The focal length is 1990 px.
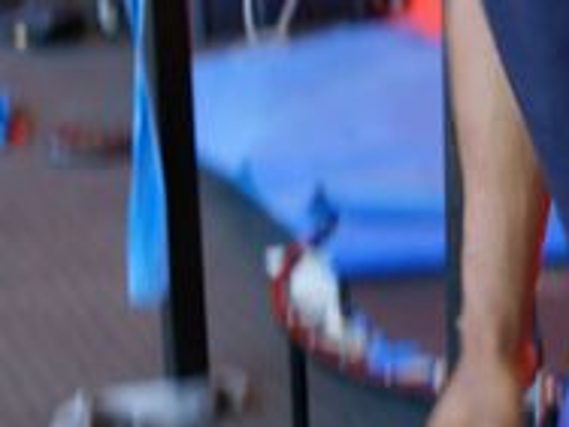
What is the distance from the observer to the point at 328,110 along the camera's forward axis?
346cm

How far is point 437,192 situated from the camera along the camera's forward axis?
293 cm

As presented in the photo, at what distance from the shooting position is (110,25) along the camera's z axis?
14.5ft

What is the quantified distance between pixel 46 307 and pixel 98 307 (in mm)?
78

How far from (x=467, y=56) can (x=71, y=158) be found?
2373 mm

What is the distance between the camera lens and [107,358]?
9.54ft

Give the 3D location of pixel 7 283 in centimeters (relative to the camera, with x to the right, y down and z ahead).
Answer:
(-42, 11, 317)

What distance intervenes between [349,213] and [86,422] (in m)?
0.50

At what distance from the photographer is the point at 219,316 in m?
3.03

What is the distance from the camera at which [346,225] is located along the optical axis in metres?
2.84

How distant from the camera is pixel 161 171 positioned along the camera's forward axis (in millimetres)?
2562

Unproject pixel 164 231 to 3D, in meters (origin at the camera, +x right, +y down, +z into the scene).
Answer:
(-0.15, 0.02, 2.58)

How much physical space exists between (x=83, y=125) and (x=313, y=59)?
0.46 metres

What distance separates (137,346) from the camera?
116 inches

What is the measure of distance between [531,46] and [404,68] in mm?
2626

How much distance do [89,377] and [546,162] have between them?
1.76m

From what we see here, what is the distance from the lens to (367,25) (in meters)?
4.00

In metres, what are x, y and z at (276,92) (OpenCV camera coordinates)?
(-0.01, -0.22, 3.57)
